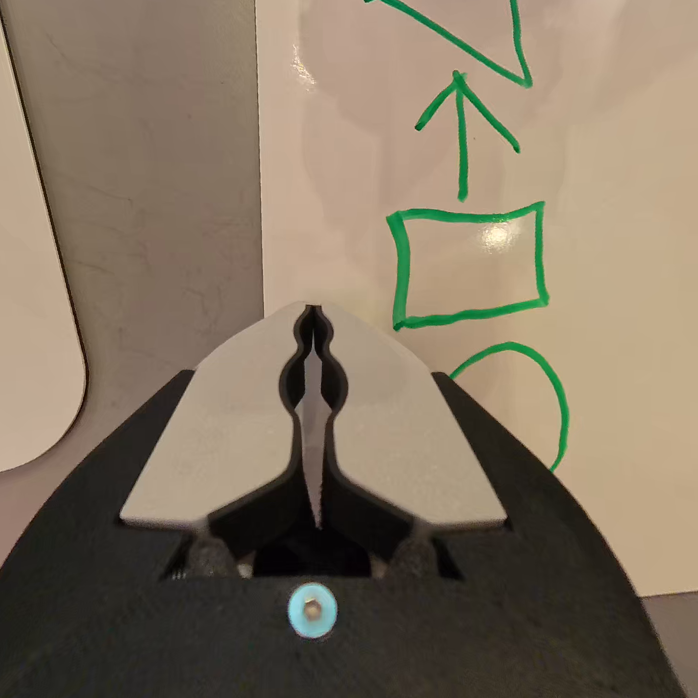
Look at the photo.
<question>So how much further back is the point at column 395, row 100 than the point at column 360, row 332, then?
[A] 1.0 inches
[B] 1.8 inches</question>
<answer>[B] 1.8 inches</answer>
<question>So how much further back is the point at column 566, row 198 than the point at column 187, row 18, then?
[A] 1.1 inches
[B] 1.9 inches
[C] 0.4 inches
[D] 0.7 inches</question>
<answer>[A] 1.1 inches</answer>
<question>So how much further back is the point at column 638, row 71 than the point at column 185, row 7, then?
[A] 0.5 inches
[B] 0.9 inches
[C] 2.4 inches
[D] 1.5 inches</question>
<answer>[D] 1.5 inches</answer>
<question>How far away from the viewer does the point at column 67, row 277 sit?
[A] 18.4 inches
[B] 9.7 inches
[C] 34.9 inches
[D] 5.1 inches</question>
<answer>[D] 5.1 inches</answer>
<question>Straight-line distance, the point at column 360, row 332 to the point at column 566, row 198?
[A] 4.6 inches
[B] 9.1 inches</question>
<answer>[A] 4.6 inches</answer>
